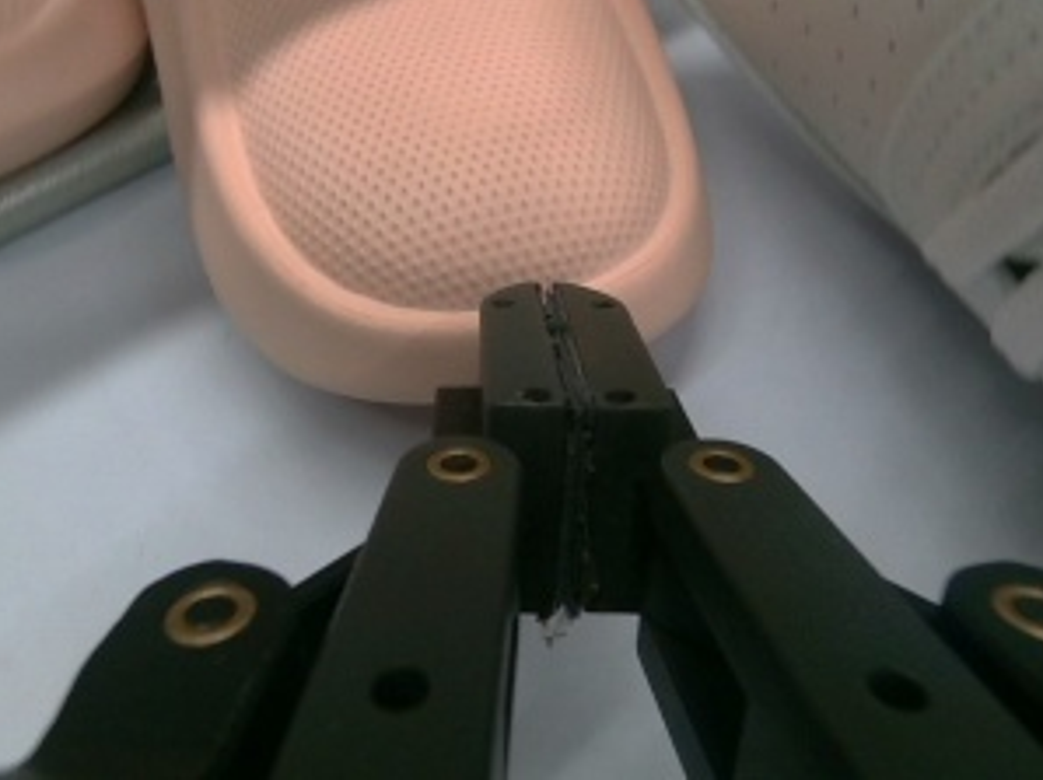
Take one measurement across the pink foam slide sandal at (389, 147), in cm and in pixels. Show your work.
True size ≈ 8.6 cm
Opposite edges: (190, 192), (672, 85)
Size in pixels = √((672 - 190)² + (192 - 85)²) = 494 px
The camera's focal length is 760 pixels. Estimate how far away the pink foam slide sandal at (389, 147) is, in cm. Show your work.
Distance from the camera = focal length × true size / size in pixels = 760 × 8.6 / 494 = 13.2 cm
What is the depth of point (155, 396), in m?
0.134
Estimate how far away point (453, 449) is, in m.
0.078
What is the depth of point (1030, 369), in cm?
10.2
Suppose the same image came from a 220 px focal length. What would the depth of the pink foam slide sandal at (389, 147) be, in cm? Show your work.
Distance from the camera = focal length × true size / size in pixels = 220 × 8.6 / 494 = 3.8 cm
